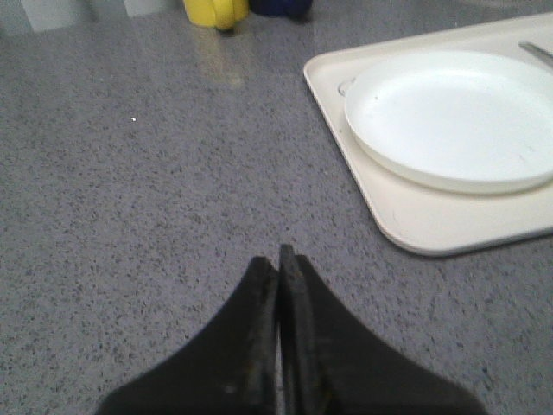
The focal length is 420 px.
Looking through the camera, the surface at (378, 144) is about 13.6 in away.
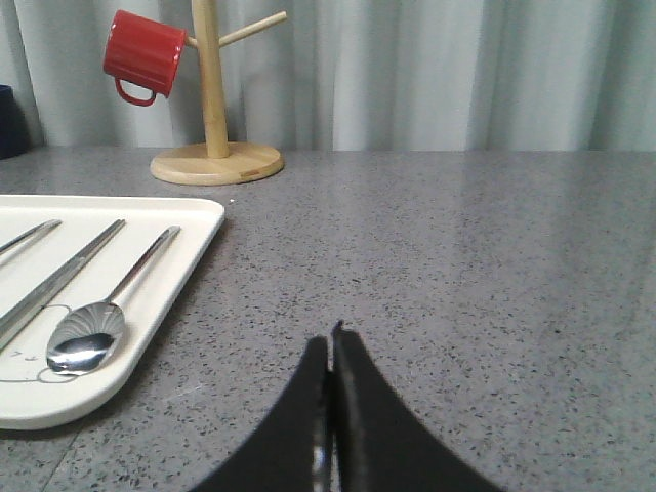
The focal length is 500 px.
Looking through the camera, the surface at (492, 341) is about 11.0 in away.
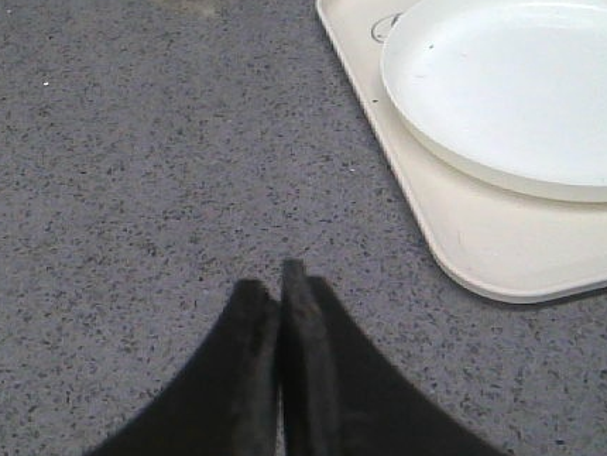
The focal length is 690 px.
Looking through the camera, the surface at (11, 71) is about 16.7 in away.
